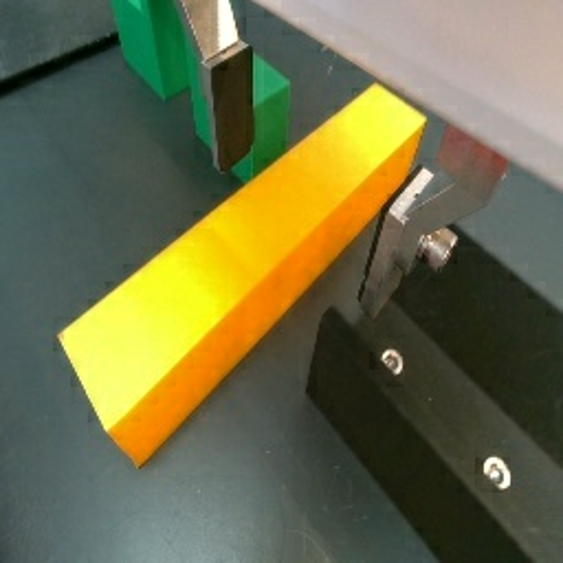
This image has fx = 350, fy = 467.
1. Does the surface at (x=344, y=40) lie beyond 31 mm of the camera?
Yes.
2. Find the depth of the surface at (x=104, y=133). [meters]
About 0.240 m.
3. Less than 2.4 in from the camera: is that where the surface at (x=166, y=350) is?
No.
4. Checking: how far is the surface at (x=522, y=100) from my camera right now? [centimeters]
About 5.3 cm.
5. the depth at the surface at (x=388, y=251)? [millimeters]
About 119 mm.
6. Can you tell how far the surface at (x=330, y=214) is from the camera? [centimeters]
About 16.3 cm.
